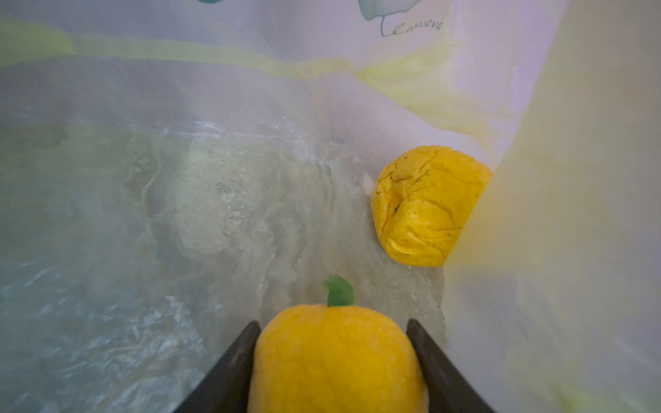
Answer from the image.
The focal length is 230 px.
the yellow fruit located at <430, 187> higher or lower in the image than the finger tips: higher
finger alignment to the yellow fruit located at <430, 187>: right by 2.1 in / up by 1.5 in
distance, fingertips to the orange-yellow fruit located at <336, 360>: 1.1 in
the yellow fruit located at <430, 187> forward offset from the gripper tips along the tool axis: 2.0 in
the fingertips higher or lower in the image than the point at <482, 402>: higher
